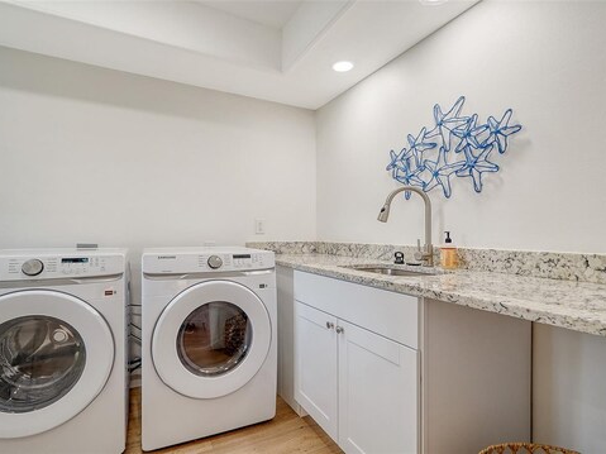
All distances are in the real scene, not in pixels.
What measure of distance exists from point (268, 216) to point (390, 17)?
150 centimetres

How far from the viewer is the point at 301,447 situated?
1526 millimetres

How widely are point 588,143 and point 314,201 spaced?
1.80m

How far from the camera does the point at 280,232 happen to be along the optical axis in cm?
252

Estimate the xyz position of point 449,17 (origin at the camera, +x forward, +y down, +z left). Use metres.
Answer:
(1.53, -1.00, -0.70)

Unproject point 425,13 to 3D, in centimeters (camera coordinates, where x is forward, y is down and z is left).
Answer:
(149, -100, -57)

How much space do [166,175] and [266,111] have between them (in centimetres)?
91

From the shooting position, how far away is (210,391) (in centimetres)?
153

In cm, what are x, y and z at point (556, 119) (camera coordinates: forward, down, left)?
(119, -39, -93)

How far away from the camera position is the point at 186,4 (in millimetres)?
1766

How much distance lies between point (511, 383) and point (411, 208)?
0.93 meters

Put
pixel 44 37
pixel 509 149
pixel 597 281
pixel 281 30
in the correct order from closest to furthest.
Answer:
pixel 597 281 < pixel 509 149 < pixel 44 37 < pixel 281 30

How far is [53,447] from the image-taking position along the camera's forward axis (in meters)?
1.31

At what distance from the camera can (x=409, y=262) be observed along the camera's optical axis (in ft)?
5.74

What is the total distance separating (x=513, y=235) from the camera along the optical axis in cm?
133

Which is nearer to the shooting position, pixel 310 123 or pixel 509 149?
pixel 509 149

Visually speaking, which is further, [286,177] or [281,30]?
[286,177]

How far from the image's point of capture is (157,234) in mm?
2114

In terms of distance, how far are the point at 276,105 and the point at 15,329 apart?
210 centimetres

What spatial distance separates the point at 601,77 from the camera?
1.07 m

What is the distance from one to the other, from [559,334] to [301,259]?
1250 mm

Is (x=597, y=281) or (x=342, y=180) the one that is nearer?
(x=597, y=281)

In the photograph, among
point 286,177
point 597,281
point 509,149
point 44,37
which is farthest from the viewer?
point 286,177
